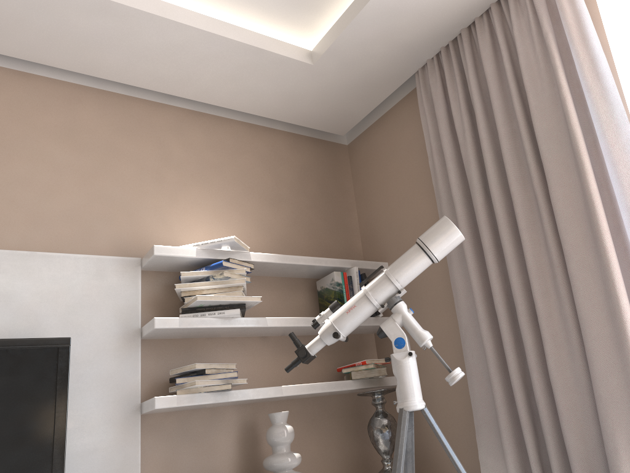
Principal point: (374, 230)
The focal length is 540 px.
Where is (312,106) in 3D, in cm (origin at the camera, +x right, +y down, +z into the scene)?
(-36, -73, 318)

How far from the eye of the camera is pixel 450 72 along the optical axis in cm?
278

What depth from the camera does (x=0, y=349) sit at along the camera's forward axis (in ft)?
6.50

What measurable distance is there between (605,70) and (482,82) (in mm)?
658

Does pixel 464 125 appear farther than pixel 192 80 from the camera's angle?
No

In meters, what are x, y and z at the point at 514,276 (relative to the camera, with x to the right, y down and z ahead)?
(0.58, 0.19, 2.23)

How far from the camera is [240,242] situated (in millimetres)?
2585

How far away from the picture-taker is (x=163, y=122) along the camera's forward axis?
291cm

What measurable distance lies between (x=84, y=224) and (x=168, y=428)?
3.27ft

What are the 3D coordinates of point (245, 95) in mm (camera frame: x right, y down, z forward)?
(-710, -747, 2989)

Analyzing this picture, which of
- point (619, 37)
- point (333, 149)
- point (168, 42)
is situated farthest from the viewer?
point (333, 149)

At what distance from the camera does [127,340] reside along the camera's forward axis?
2.38m

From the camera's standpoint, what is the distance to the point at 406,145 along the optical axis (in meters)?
3.16

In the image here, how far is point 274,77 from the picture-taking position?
9.44ft

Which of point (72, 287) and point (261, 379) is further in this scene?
point (261, 379)

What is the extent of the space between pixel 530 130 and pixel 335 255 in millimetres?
1439

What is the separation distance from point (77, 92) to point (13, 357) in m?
1.35

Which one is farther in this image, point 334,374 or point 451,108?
point 334,374

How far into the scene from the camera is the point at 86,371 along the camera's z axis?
7.35ft

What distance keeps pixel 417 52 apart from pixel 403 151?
0.58 meters

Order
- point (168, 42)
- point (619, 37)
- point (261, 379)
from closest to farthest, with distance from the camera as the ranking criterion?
point (619, 37)
point (168, 42)
point (261, 379)

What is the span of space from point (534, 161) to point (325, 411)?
1.67 meters

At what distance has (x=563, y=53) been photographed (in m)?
2.29
